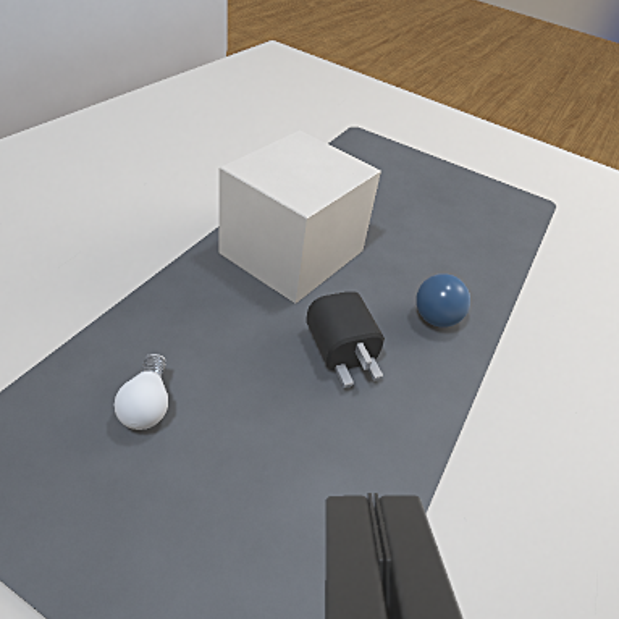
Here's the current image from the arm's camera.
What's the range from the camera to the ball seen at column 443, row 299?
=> 39.5 centimetres.
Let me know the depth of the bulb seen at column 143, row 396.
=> 32.0 centimetres.
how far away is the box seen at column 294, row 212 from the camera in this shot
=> 37.0 centimetres.
